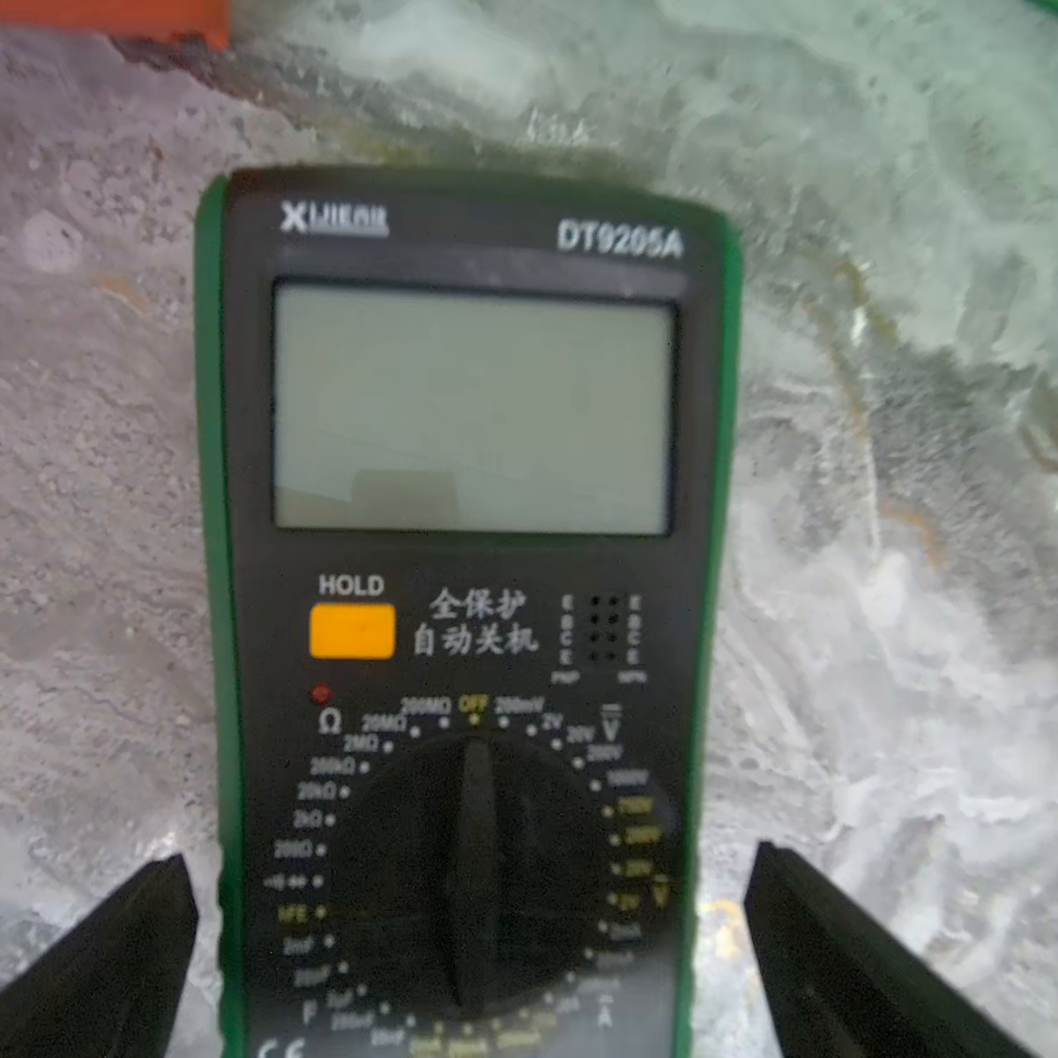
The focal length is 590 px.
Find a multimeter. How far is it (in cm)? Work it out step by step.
Location: (470, 339)
Edge pixels: (211, 612), (713, 612)
Apparent size = 713 − 211 = 502 px
Real size ≈ 7.9 cm
Distance from the camera = focal length × real size / apparent size = 590 × 7.9 / 502 = 9.3 cm
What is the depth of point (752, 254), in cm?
11.9
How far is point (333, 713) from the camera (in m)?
0.09
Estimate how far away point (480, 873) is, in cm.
8.9
